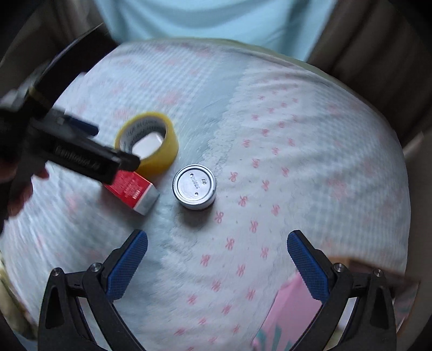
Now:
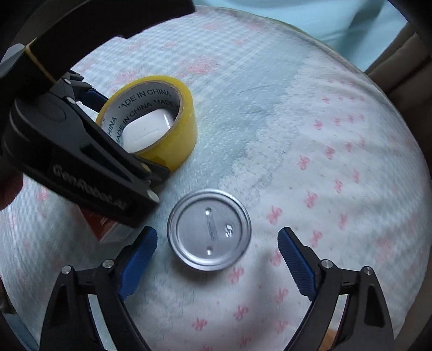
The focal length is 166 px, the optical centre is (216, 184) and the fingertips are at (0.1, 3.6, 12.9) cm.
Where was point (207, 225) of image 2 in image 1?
[192, 182]
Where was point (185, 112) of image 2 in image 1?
[169, 130]
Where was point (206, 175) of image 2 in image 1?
[188, 164]
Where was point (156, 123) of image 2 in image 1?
[153, 141]
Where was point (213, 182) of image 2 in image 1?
[192, 163]
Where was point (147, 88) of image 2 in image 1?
[141, 122]
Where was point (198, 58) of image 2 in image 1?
[168, 92]
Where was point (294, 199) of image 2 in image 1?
[244, 165]
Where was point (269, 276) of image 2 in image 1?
[241, 214]
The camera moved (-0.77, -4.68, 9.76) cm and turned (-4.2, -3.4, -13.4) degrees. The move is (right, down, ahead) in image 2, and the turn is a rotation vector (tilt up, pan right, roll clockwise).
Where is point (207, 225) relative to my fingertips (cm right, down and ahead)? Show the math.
In image 1: (192, 182)
Lens distortion: small
With the camera's turn undone = (192, 182) rotated by (4.2, 3.4, 13.4) degrees = (204, 166)
Parallax in y = 166 - 225 = -59 px
Pixels from centre = 166 - 184 = -18 px
Depth = (focal length · move down - pixels from centre · move ahead) / parallax = (166 · (-4.68) - (-18) · 9.76) / (-59) = (-776.88 - (-175.68)) / (-59) = -601.2 / (-59) = 10.2 cm
Right of the camera = (x - centre x) · depth / focal length = (207 - 216) · 10.2 / 166 = -0.6 cm
Down from the camera = (y - centre y) · depth / focal length = (225 - 184) · 10.2 / 166 = 2.5 cm
From the fingertips = (right, down, depth) - fingertips = (-0.6, 2.5, 10.2) - (0.1, 3.6, 12.9) = (-0.7, -1.1, -2.7) cm
Between the fingers? maybe
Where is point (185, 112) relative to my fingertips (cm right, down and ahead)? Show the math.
In image 1: (169, 130)
Lens distortion: small
With the camera's turn undone = (169, 130) rotated by (4.2, 3.4, 13.4) degrees = (194, 109)
Parallax in x = 194 - 185 = 9 px, too small to triangulate
Estimated depth ≈ 11.7 cm
Right of the camera ≈ -2.3 cm
Down from the camera ≈ -5.5 cm
From the fingertips = (right, down, depth) - fingertips = (-2.3, -5.5, 11.7) - (0.1, 3.6, 12.9) = (-2.4, -9.1, -1.2) cm
Between the fingers? no
